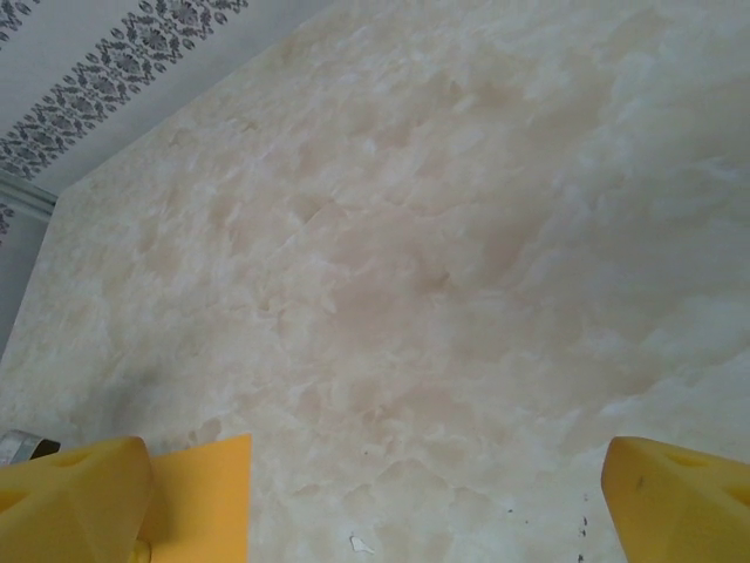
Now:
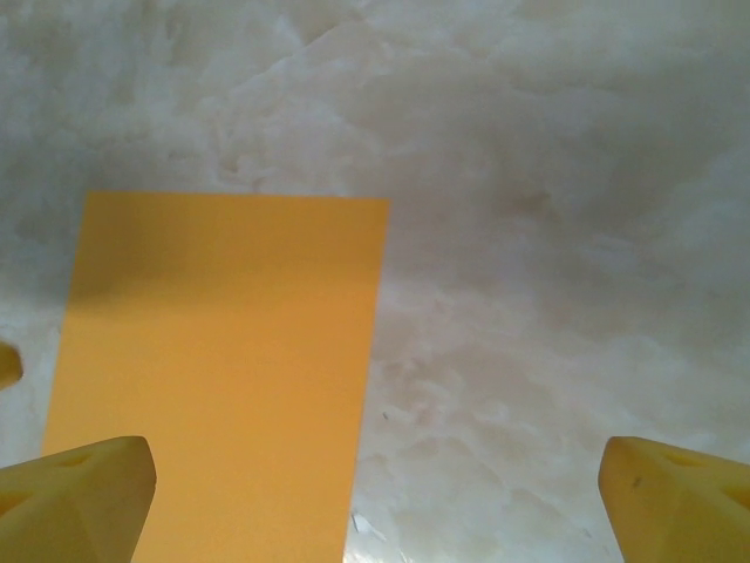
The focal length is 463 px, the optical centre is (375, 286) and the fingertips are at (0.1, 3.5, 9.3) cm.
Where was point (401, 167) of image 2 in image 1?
[362, 281]
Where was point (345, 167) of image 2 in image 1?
[330, 290]
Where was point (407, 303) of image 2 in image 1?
[372, 367]
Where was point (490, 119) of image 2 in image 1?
[410, 237]
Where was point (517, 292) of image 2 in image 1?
[439, 342]
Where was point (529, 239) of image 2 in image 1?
[441, 305]
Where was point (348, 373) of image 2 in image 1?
[340, 427]
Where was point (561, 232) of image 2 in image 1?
[460, 295]
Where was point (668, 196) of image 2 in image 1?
[519, 255]
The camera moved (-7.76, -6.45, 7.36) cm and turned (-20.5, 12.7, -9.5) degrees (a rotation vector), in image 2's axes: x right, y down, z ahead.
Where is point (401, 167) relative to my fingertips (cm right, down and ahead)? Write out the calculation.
Same point in image 1: (362, 281)
Lens distortion: small
With the camera's turn undone = (362, 281) rotated by (20.5, -12.7, 9.5) degrees = (267, 93)
Parallax in x = 267 - 401 = -134 px
Pixels from centre = 267 - 375 = -108 px
Depth = (focal length * move right - pixels from centre * move ahead) / parallax = (463 * (-7.76) - (-108) * 7.36) / (-134) = (-3592.88 - (-794.88)) / (-134) = -2798 / (-134) = 20.9 cm
Right of the camera = (x - centre x) * depth / focal length = (401 - 375) * 20.9 / 463 = 1.2 cm
Down from the camera = (y - centre y) * depth / focal length = (167 - 286) * 20.9 / 463 = -5.4 cm
Offset = (right, down, depth) - fingertips = (1.2, -5.4, 20.9) - (0.1, 3.5, 9.3) = (1.1, -8.9, 11.6) cm
Is that point where the fingertips would close? no
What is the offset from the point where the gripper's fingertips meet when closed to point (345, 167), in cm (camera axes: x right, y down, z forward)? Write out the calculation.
Same point in image 1: (330, 290)
Lens distortion: small
With the camera's turn undone = (330, 290) rotated by (20.5, -12.7, 9.5) degrees = (230, 95)
Parallax in x = 230 - 345 = -115 px
Pixels from centre = 230 - 375 = -145 px
Depth = (focal length * move right - pixels from centre * move ahead) / parallax = (463 * (-7.76) - (-145) * 7.36) / (-115) = (-3592.88 - (-1067.2)) / (-115) = -2525.68 / (-115) = 22.0 cm
Right of the camera = (x - centre x) * depth / focal length = (345 - 375) * 22.0 / 463 = -1.4 cm
Down from the camera = (y - centre y) * depth / focal length = (167 - 286) * 22.0 / 463 = -5.7 cm
Offset = (right, down, depth) - fingertips = (-1.4, -5.7, 22.0) - (0.1, 3.5, 9.3) = (-1.5, -9.2, 12.7) cm
Is that point where the fingertips would close? no
